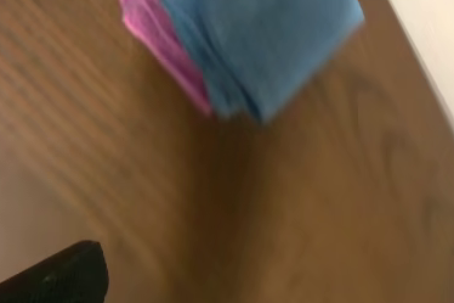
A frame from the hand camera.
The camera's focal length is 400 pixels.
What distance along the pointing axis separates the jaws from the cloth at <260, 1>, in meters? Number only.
0.21
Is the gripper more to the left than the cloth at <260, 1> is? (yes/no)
no
